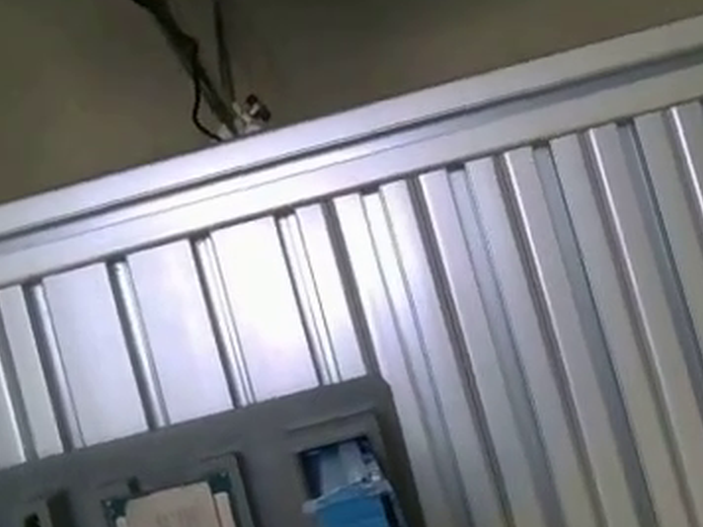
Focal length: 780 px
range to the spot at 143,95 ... 121.9 centimetres
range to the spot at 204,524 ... 31.8 centimetres
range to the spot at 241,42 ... 123.0 centimetres
